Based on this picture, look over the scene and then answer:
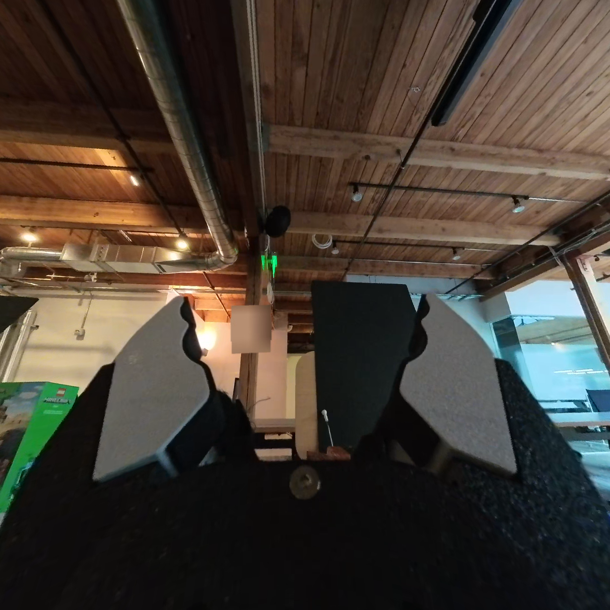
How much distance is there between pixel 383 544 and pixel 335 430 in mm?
513

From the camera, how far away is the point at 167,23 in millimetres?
1318

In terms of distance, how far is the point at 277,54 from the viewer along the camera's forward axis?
6.633ft

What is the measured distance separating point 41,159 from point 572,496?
4484mm

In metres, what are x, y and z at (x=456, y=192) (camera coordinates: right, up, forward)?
(1.977, 1.467, 3.342)

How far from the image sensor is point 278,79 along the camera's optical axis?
2180 millimetres

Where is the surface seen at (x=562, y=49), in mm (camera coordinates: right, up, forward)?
(2011, 1999, 2001)

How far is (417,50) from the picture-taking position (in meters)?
2.002

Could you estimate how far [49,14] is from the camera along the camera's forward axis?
141.3cm

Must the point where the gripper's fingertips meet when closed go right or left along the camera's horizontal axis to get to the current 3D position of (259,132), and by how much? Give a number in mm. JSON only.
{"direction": "left", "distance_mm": 393}

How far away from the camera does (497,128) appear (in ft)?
8.500

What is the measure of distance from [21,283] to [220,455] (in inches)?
268.69

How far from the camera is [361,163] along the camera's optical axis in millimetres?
2968

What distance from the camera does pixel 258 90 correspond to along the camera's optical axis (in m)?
2.024

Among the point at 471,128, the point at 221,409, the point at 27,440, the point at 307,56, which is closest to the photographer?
the point at 221,409

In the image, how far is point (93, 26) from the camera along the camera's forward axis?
6.103ft

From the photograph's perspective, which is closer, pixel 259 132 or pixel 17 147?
pixel 259 132

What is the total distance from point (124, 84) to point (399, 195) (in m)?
3.119

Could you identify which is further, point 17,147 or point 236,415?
point 17,147

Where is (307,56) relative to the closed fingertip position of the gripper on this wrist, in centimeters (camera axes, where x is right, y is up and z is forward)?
(1.6, 196.4, 189.0)

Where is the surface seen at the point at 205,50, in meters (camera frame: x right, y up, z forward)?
(-0.764, 1.963, 1.970)

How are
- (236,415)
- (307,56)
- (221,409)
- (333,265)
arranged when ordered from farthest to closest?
(333,265), (307,56), (236,415), (221,409)

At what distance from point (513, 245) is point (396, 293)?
5126 millimetres

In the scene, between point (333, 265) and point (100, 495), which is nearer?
point (100, 495)

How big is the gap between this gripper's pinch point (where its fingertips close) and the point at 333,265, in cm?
484.1

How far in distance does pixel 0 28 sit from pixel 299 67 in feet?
7.212

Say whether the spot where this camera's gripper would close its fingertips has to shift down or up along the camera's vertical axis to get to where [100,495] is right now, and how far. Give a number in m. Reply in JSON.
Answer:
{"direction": "down", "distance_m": 0.047}
